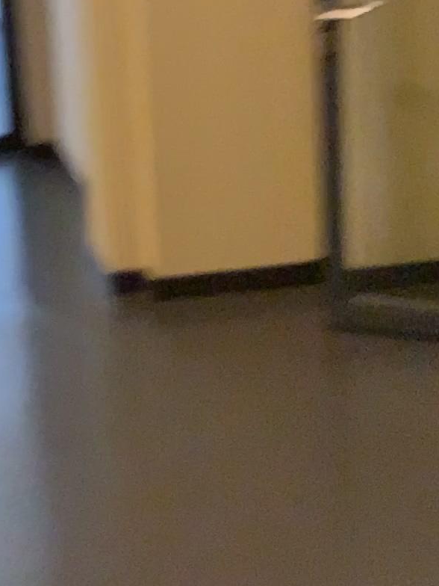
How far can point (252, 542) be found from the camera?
2775mm

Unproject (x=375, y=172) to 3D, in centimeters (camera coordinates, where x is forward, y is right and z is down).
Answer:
(405, 52, -40)

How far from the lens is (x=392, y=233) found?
13.7 feet

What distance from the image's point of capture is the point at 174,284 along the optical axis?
4366mm

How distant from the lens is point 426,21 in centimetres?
401

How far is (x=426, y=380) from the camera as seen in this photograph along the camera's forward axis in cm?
360

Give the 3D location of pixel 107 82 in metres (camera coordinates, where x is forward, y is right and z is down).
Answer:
(4.14, -0.39, -0.73)

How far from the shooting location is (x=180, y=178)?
14.0ft

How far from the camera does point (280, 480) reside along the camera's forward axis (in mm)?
3045

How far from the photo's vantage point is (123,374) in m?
3.69

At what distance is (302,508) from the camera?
115 inches
